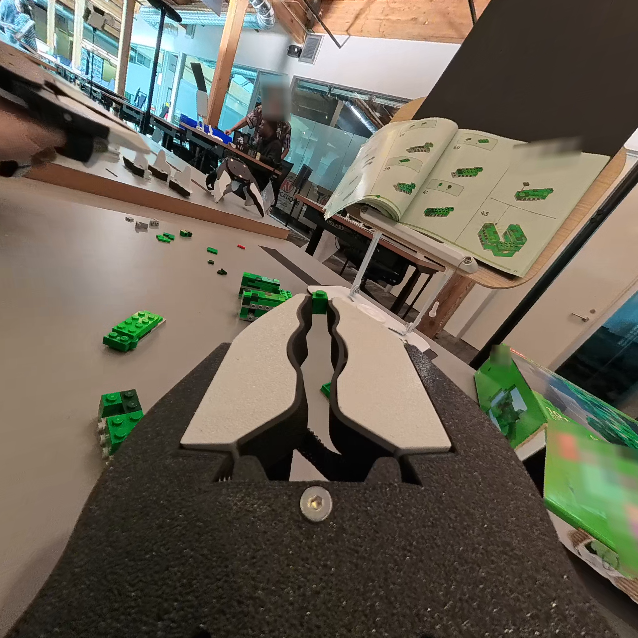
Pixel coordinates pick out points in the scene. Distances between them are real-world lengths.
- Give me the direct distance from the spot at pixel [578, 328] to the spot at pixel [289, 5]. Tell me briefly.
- My estimate is 6.283 m.
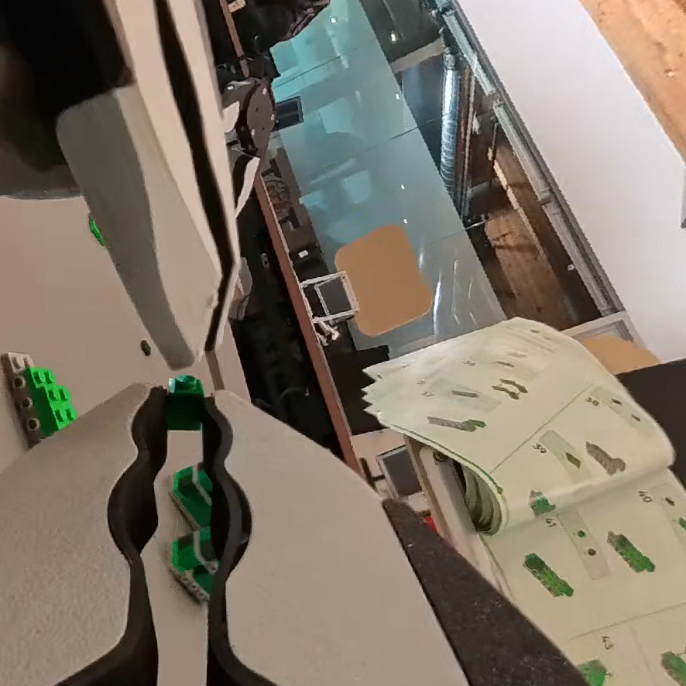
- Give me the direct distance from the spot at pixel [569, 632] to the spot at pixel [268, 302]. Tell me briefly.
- My estimate is 1.716 m.
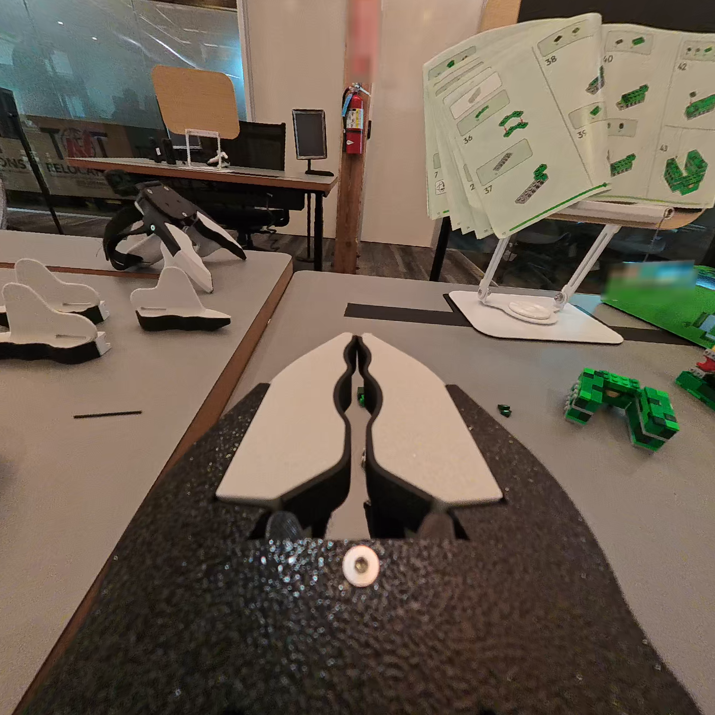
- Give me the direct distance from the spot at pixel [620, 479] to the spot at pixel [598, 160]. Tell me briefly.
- My estimate is 0.309 m.
